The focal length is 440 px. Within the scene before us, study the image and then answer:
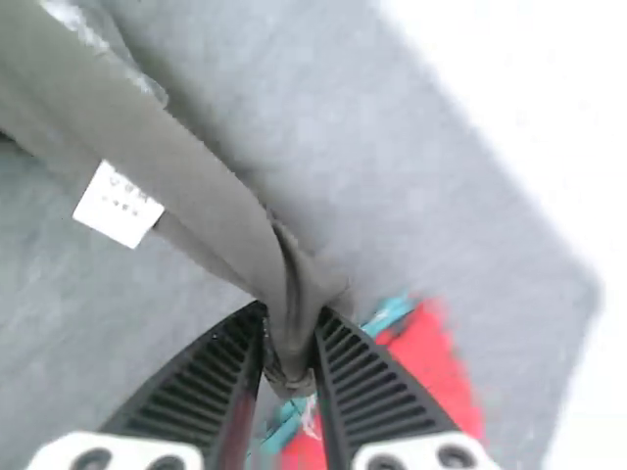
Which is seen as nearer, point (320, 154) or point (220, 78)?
point (220, 78)

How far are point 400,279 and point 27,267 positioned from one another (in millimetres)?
304

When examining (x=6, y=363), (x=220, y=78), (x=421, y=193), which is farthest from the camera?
(x=421, y=193)

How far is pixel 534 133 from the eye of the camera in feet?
1.498

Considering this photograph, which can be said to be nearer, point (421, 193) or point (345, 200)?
point (345, 200)

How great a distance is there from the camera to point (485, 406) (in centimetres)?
47.5

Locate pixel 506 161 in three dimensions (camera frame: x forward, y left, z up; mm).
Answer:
(504, -208, 85)

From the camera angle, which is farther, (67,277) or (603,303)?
(603,303)

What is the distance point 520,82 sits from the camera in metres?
0.422

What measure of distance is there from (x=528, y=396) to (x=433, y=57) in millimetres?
393

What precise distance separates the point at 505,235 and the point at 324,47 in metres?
0.293

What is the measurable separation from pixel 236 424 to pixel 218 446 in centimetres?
1.2

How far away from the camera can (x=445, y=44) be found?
17.15 inches

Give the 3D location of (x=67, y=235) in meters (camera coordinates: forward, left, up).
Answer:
(0.293, 0.169, 0.000)

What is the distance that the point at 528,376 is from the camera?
515 millimetres

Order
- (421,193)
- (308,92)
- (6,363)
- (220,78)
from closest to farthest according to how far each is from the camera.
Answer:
(6,363)
(220,78)
(308,92)
(421,193)

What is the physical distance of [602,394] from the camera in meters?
0.540

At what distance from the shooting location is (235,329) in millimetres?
115

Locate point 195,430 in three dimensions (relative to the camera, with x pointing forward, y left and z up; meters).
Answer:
(0.081, 0.023, -0.036)

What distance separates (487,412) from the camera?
0.475m

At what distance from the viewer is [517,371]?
0.506 m

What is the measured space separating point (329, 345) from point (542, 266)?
50.9 centimetres
